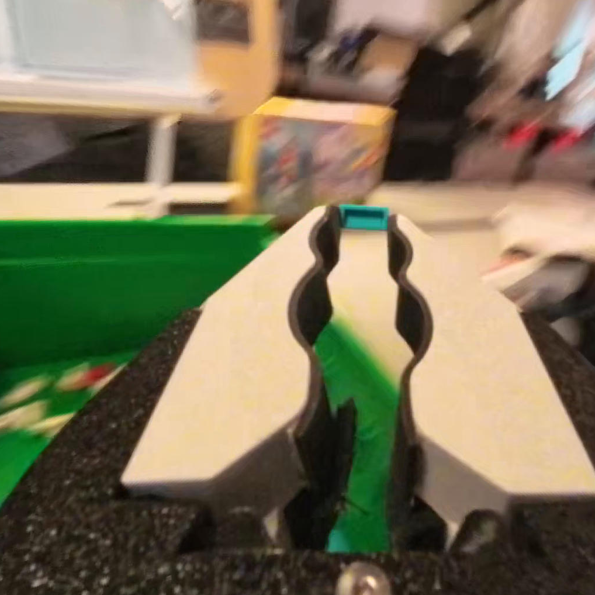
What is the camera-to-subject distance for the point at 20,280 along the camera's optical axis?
317mm

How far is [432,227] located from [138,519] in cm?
67.5

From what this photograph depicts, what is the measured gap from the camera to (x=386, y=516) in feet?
0.692

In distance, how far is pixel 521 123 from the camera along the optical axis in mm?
4563

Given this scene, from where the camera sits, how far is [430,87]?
218.5cm

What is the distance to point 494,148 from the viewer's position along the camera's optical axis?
459.2 cm

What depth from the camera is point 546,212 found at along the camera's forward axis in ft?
2.730

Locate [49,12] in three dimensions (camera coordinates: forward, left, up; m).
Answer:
(0.336, 0.166, 0.198)

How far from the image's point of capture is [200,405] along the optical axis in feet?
0.259

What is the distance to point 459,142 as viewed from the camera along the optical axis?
2.457 meters

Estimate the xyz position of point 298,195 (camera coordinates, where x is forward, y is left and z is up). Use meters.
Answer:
(0.603, -0.008, 0.136)

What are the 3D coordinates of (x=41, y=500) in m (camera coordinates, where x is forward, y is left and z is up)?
(0.069, 0.032, -0.026)

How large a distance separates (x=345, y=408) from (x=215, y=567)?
0.542ft

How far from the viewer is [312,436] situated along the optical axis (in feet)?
0.253
